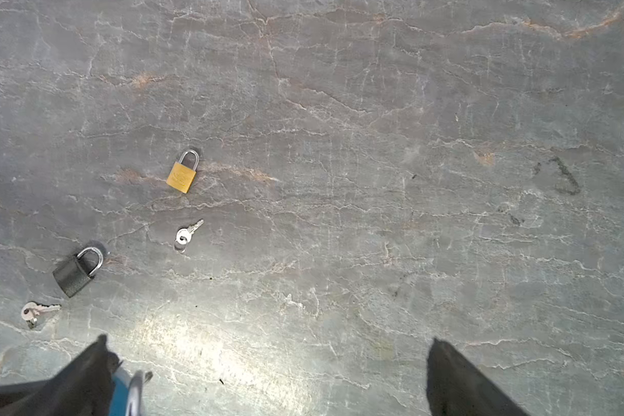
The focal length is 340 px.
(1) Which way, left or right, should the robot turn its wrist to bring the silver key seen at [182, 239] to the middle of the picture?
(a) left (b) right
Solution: a
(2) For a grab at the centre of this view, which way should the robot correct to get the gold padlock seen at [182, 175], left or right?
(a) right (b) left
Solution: b
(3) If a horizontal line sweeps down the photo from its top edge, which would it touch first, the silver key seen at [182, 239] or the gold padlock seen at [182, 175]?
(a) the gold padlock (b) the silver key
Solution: a
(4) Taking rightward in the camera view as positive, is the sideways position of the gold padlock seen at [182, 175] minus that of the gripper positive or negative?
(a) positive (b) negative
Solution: b
